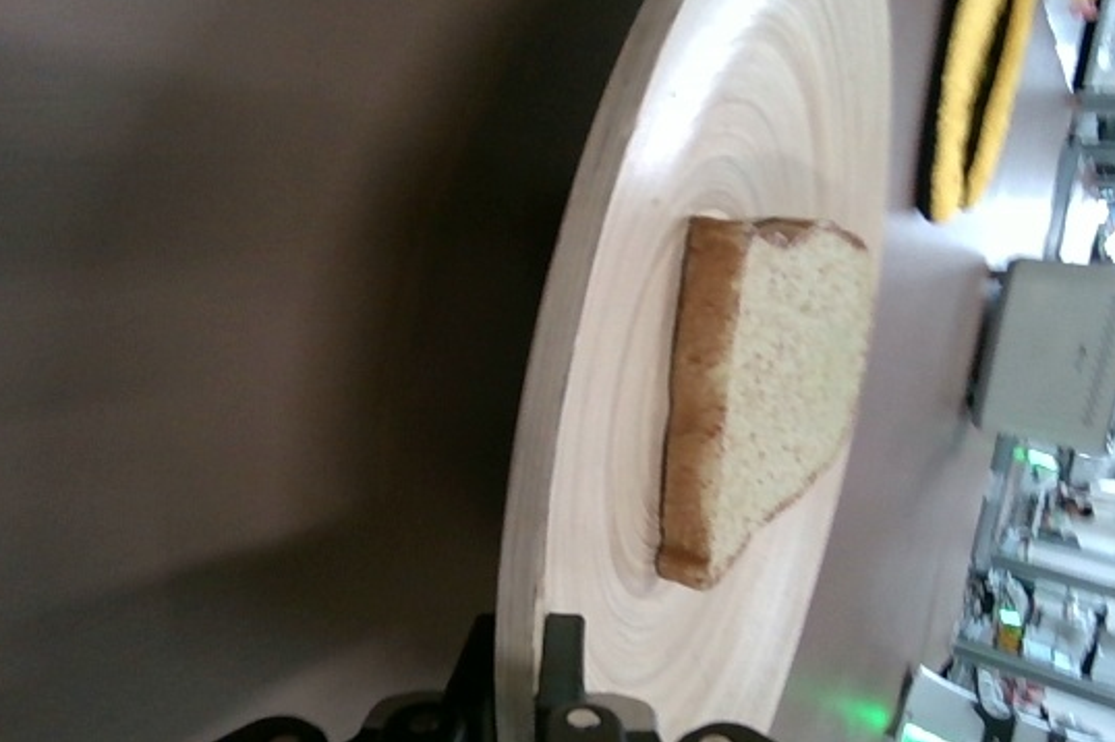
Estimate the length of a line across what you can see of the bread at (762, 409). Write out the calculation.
True span: about 10.6 cm
Edge pixels: (747, 543), (785, 218)
Span in pixels = sqrt((785 - 747)^2 + (543 - 218)^2) = 327 px
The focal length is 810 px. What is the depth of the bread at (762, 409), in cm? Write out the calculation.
Distance from the camera = focal length * true span / span in pixels = 810 * 10.6 / 327 = 26.3 cm
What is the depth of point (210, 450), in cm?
14.2
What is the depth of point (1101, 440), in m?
1.02
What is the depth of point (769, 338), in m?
0.25
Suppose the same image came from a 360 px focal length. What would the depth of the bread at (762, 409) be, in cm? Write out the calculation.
Distance from the camera = focal length * true span / span in pixels = 360 * 10.6 / 327 = 11.7 cm
